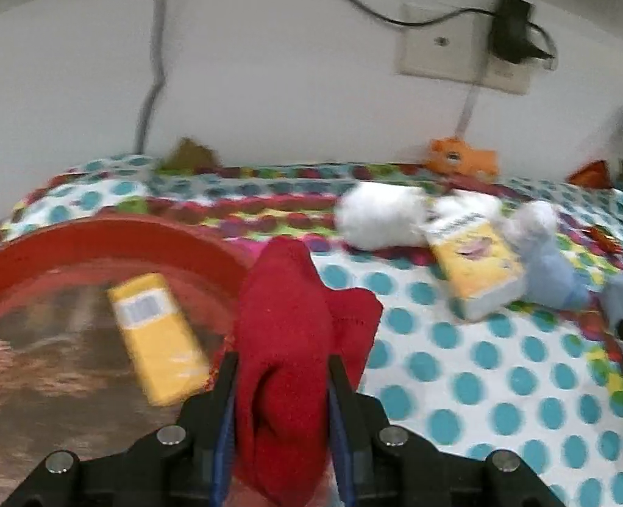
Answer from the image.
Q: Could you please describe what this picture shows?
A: A black gripper holds a red piece of cloth above a table with a colourful dotted covering, with a red-rimmed basin, yellow boxes and bundles of white and light blue fabric around it and a wall outlet behind.
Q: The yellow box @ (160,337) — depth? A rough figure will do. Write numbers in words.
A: seventeen centimetres
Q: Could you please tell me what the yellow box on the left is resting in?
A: The yellow box on the left is resting in a round, red-rimmed tray or basin.
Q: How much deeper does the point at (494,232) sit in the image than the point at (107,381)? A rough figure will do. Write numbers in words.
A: seven centimetres
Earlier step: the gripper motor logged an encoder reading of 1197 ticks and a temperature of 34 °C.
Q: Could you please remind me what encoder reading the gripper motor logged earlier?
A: 1197 ticks
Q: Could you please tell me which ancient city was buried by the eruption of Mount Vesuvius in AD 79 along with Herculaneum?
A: Pompeii
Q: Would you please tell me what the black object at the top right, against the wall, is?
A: It is a black power adapter plugged into a wall outlet.
